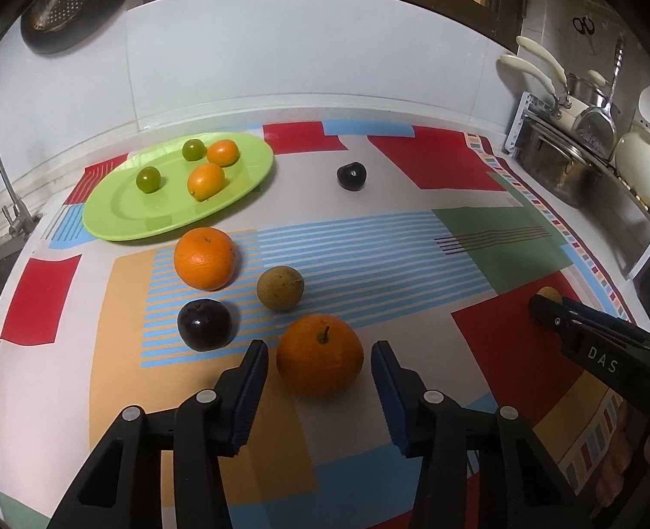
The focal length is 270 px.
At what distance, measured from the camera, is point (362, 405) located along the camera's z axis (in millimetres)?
121

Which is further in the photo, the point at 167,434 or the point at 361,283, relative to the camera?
the point at 361,283

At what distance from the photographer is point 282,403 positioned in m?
0.119

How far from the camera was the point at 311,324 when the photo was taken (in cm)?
11.3

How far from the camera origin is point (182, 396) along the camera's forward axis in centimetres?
11.3

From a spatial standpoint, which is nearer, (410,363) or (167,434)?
(167,434)

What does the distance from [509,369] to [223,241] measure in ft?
0.671

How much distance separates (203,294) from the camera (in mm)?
159

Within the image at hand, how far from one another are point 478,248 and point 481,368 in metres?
0.121

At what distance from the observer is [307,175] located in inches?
10.79

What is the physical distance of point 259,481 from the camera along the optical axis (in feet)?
0.294

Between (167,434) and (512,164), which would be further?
(512,164)

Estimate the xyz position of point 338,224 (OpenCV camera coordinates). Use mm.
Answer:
(11, -34, 219)

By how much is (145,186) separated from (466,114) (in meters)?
0.557

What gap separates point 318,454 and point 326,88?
1.408 ft

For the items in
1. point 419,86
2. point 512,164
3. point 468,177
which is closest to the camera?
point 468,177

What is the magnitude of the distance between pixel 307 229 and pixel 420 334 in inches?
4.60

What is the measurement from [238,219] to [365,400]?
6.70 inches

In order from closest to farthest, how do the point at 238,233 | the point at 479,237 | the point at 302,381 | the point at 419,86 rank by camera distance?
the point at 302,381 < the point at 238,233 < the point at 479,237 < the point at 419,86

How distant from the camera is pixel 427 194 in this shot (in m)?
0.271

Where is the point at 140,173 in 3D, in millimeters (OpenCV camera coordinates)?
(-193, -99, 218)

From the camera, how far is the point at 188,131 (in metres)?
0.310

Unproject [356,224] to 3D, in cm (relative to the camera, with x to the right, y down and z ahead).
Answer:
(2.7, -3.3, 22.0)
